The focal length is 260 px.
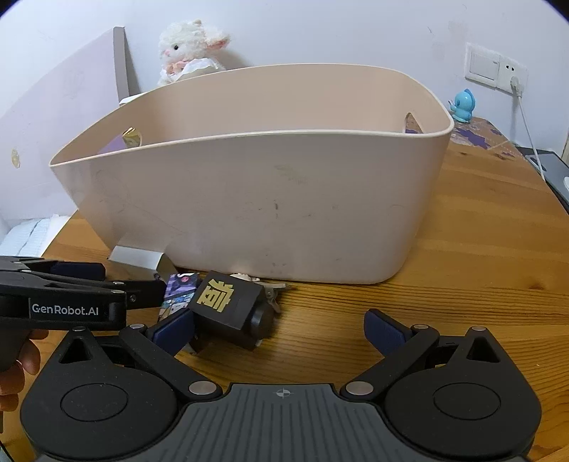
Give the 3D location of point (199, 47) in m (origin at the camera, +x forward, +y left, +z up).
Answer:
(0.364, 0.155, 0.369)

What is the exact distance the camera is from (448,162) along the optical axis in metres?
0.283

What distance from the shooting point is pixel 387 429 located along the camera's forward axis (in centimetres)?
4.2

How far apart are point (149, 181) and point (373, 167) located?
107 millimetres

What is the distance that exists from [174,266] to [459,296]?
0.212 m

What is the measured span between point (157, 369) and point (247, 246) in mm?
96

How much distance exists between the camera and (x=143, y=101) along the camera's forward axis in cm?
24.4

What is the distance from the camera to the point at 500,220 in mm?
206

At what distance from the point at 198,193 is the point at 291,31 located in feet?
1.604

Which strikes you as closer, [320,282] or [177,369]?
[177,369]

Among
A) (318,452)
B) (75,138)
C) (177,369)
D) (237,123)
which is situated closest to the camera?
(318,452)

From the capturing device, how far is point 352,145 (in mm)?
91

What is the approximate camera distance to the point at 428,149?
3.52 inches

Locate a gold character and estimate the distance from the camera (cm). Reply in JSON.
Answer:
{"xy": [215, 294], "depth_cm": 14.9}

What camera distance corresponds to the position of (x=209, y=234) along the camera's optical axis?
14.6 cm

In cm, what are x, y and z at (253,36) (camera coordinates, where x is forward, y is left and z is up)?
(41.0, 6.3, 43.3)

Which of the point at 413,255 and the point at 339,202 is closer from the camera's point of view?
the point at 339,202

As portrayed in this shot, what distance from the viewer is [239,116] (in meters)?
0.277
